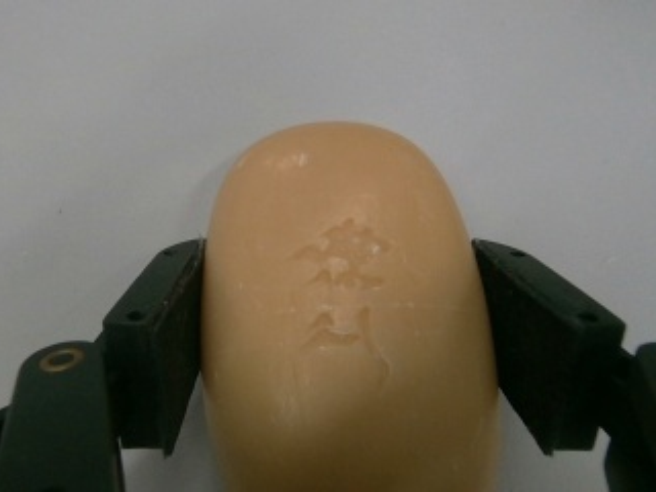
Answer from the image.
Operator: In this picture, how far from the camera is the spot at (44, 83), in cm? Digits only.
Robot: 12.6
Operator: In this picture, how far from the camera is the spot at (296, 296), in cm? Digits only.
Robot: 7.3
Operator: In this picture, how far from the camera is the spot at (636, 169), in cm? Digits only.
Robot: 12.7
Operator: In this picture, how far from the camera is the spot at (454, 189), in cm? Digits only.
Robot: 12.1
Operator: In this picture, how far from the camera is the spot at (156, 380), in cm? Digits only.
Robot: 6.5
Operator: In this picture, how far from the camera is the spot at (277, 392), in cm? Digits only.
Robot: 6.8
